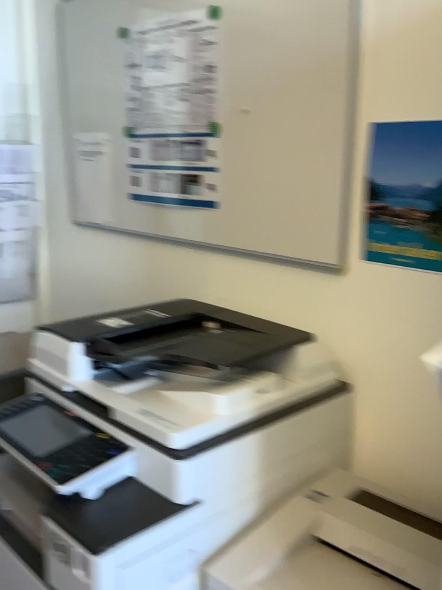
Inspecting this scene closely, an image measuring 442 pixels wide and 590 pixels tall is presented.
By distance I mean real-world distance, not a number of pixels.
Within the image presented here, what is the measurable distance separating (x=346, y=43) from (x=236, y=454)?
88 cm

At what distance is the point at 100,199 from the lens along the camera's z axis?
2.06m

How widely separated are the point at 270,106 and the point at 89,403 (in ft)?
2.69

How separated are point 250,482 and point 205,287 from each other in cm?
71

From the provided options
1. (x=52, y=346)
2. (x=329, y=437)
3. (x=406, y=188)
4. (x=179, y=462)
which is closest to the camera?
(x=179, y=462)

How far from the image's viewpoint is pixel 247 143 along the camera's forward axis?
1521mm

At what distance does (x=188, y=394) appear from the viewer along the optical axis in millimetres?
1216

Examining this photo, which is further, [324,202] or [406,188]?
[324,202]

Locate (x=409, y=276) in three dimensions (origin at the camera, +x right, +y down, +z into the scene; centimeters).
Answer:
(40, -4, 129)

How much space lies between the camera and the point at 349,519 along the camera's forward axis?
43.8 inches

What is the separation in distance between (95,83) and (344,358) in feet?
4.09

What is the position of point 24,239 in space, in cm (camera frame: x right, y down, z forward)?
(-75, -21, 231)

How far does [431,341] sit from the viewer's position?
132 cm

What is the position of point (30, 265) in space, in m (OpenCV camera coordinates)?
(-0.74, -0.12, 2.34)

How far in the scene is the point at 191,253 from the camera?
1777 millimetres

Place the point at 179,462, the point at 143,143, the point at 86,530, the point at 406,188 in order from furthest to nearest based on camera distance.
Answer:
the point at 143,143
the point at 406,188
the point at 179,462
the point at 86,530

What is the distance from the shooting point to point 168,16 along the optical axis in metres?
1.72

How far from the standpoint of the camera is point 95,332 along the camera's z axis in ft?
4.74

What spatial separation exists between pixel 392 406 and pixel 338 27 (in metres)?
0.83

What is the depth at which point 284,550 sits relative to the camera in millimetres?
1127

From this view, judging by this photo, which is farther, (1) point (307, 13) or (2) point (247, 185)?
(2) point (247, 185)

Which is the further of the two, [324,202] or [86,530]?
[324,202]

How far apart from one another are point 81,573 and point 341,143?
0.97m
